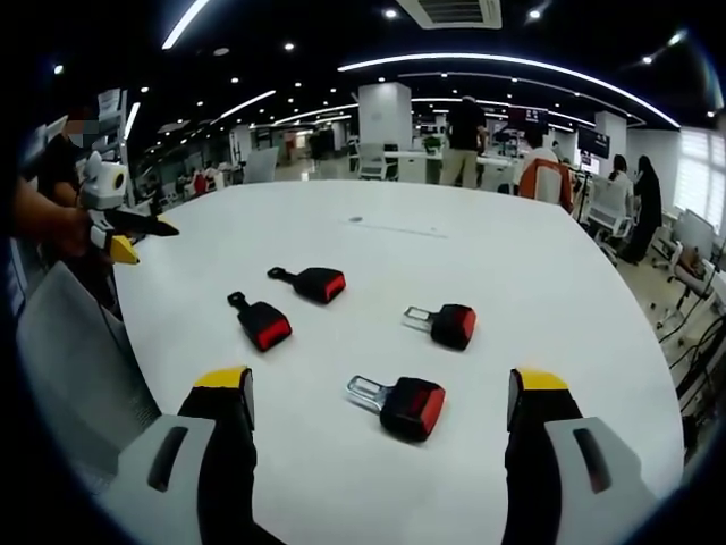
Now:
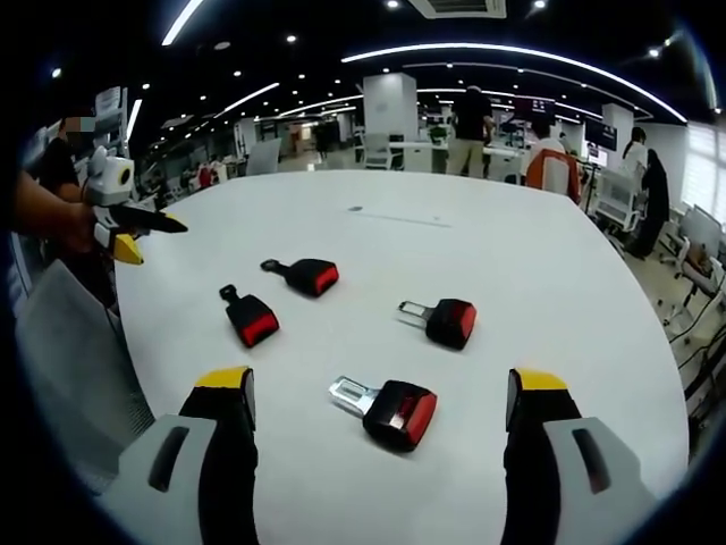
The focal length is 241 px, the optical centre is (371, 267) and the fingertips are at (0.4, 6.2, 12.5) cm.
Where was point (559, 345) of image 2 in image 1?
[554, 346]
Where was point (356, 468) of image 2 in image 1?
[374, 459]
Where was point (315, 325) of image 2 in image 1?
[326, 330]
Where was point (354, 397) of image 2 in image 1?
[369, 395]
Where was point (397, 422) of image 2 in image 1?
[412, 414]
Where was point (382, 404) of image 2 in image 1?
[397, 399]
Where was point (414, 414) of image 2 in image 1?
[426, 407]
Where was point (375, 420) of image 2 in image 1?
[390, 413]
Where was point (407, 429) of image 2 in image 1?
[421, 420]
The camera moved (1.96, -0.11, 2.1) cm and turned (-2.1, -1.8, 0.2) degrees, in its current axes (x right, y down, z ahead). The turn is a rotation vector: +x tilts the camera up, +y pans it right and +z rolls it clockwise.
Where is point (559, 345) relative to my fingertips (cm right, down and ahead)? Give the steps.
Match in image 1: (554, 346)
Lens distortion: too large to triangulate
Depth ≈ 21.3 cm
Right of the camera ≈ 22.9 cm
Down from the camera ≈ 9.4 cm
From the fingertips = (right, down, depth) - fingertips = (22.9, 9.4, 21.3) - (0.4, 6.2, 12.5) = (22.5, 3.2, 8.8) cm
Would closing now pinch that exact spot? no
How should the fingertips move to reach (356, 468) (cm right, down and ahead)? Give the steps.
Match in image 1: (374, 459)
Lens distortion: too large to triangulate
Depth ≈ 13.9 cm
Right of the camera ≈ -1.1 cm
Down from the camera ≈ 15.7 cm
From the fingertips = (right, down, depth) - fingertips = (-1.1, 15.7, 13.9) - (0.4, 6.2, 12.5) = (-1.5, 9.5, 1.4) cm
Would closing now pinch that exact spot? no
